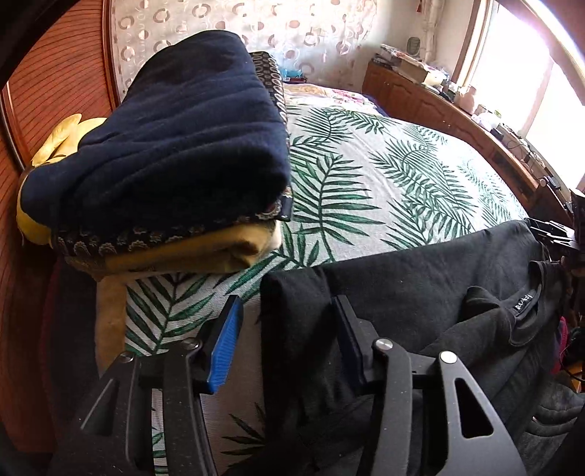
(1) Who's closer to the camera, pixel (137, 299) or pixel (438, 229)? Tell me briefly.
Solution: Between pixel (438, 229) and pixel (137, 299), the nearer to the camera turns out to be pixel (137, 299).
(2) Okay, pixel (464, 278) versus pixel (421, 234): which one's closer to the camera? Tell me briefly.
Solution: The nearer to the camera, of pixel (464, 278) and pixel (421, 234), is pixel (464, 278).
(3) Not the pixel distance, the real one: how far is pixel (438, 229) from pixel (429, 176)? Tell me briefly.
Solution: Pixel (438, 229) and pixel (429, 176) sit about 3.7 in from each other.
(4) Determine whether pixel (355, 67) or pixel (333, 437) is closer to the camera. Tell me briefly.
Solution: Pixel (355, 67) and pixel (333, 437) differ in depth, and the closer of them is pixel (333, 437).
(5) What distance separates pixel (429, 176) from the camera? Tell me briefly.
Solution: From where the picture was taken, pixel (429, 176) is about 9.3 in away.
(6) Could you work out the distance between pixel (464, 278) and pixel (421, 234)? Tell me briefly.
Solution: The distance of pixel (464, 278) from pixel (421, 234) is about 2.2 in.
